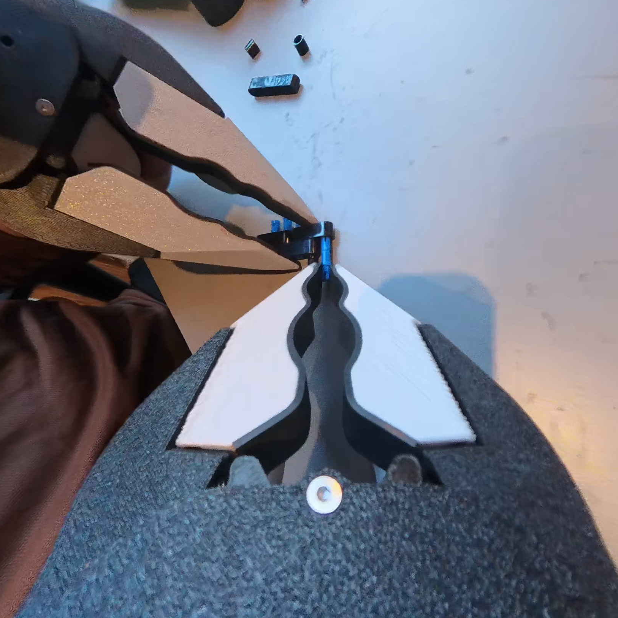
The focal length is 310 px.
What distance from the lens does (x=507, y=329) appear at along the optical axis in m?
0.114

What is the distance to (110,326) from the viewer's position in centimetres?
27.1

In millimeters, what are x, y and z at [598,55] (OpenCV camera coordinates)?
(117, -102, 113)

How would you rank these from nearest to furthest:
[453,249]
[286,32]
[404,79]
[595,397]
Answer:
[595,397] → [453,249] → [404,79] → [286,32]

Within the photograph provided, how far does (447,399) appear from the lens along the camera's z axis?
72mm

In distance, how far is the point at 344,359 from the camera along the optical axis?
0.477 ft

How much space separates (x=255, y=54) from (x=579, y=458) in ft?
0.951

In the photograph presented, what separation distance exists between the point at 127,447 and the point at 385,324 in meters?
0.072

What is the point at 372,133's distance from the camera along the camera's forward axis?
0.159 meters

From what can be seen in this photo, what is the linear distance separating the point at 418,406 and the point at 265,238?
130mm

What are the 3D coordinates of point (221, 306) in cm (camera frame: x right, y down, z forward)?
(-5.3, -0.2, 19.0)

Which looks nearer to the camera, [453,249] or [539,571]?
[539,571]

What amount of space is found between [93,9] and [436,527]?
19.7 centimetres

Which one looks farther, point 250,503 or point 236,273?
point 236,273

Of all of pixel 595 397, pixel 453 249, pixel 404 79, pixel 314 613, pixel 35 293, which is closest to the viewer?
pixel 314 613

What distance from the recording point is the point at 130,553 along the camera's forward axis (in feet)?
0.156

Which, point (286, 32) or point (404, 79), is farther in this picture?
point (286, 32)

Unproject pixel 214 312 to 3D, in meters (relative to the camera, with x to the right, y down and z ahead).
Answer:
(-0.058, 0.002, 0.192)

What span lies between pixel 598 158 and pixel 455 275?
0.067 m

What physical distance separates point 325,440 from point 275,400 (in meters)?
0.081

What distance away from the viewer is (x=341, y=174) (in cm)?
16.5

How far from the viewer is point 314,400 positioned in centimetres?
14.9

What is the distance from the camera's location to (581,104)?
0.114 metres
